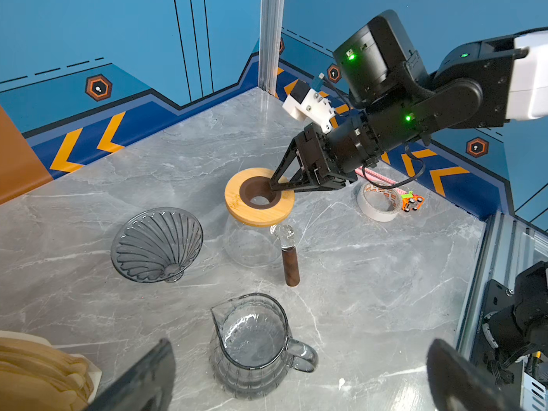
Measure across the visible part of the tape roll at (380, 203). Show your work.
True size ~ 9.5 cm
Edges: (357, 197), (399, 210)
Apparent size = sqrt((399 - 357)**2 + (210 - 197)**2) = 44 px
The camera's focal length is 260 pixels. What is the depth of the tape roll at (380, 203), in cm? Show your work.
Distance from the camera = focal length * true size / apparent size = 260 * 9.5 / 44 = 56.1 cm
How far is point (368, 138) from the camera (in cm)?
30.6
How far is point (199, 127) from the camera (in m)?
0.635
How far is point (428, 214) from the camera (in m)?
0.588
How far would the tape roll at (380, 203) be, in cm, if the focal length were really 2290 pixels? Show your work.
Distance from the camera = focal length * true size / apparent size = 2290 * 9.5 / 44 = 494.4 cm
